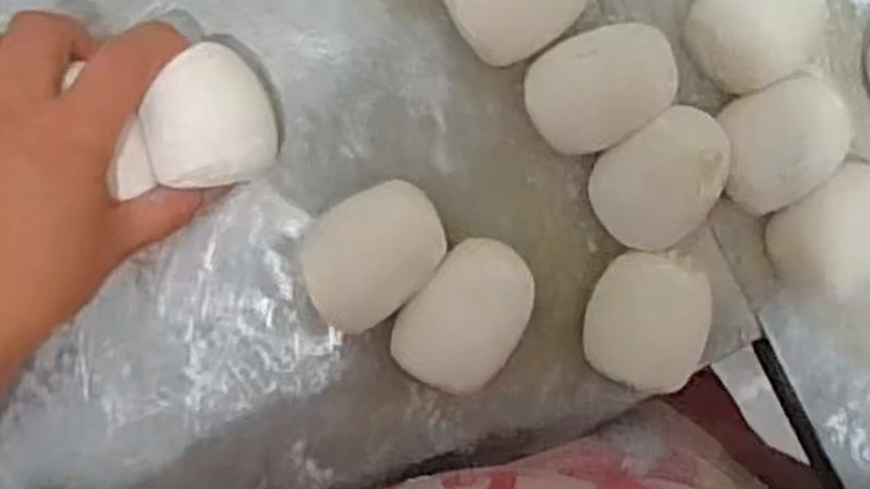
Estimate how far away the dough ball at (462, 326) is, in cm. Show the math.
Edges: (517, 253), (414, 380)
Physical span: about 7.2 cm
Apparent span = sqrt((517 - 414)^2 + (380 - 253)^2) = 164 px
Focal length: about 980 px
Distance from the camera = focal length * physical span / apparent span = 980 * 7.2 / 164 = 43.0 cm
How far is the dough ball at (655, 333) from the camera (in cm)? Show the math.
Edges: (647, 253), (647, 396)
Physical span: about 6.4 cm
Apparent span = 396 - 253 = 143 px
Distance from the camera = focal length * physical span / apparent span = 980 * 6.4 / 143 = 43.9 cm
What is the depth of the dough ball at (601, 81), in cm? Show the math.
Edges: (532, 124), (669, 41)
Physical span: about 7.1 cm
Apparent span = sqrt((669 - 532)^2 + (124 - 41)^2) = 160 px
Distance from the camera = focal length * physical span / apparent span = 980 * 7.1 / 160 = 43.5 cm
